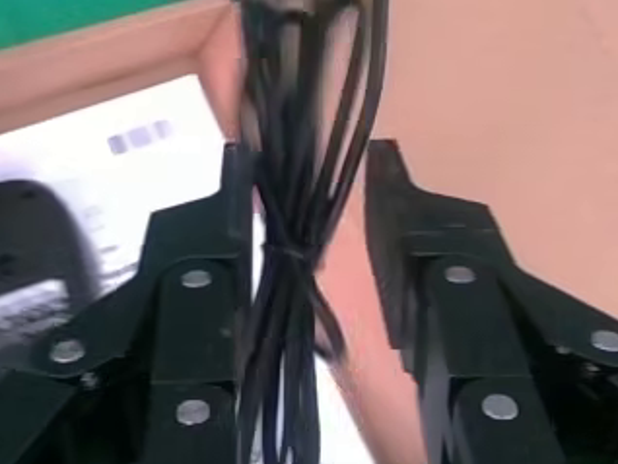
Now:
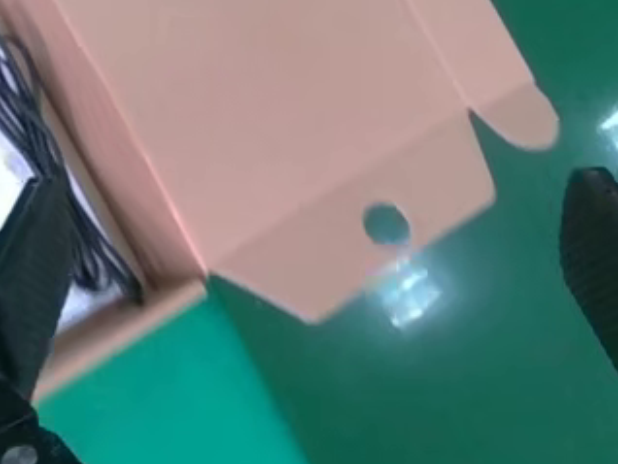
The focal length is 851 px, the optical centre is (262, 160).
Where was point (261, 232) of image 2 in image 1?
hidden
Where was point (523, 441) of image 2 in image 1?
out of view
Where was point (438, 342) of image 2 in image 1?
out of view
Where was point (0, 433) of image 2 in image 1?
on the gripper
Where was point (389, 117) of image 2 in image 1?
out of view
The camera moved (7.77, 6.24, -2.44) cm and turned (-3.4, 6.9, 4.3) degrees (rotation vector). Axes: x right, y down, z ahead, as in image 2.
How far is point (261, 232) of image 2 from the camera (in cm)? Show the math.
Match in image 1: hidden, so can't triangulate
Estimated depth ≈ 39.4 cm
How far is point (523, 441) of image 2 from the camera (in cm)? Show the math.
Match in image 1: out of view, so can't triangulate
Estimated depth ≈ 49.2 cm
